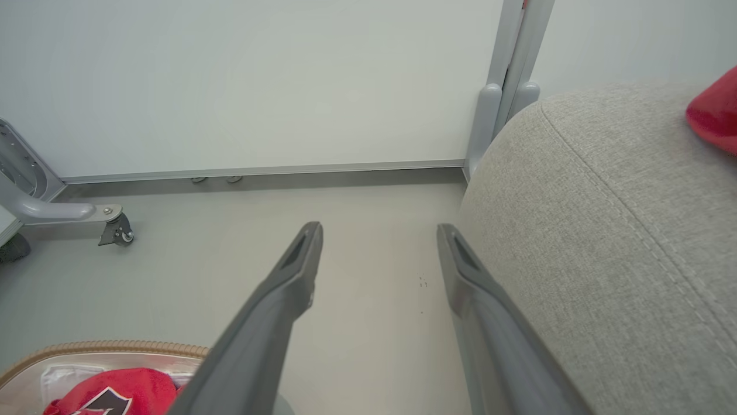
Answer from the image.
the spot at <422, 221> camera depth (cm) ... 59
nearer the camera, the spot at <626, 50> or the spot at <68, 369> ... spot at <68, 369>
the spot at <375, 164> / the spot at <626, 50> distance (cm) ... 48
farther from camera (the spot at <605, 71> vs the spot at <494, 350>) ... spot at <605, 71>
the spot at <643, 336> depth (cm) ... 13
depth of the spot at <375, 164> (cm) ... 63
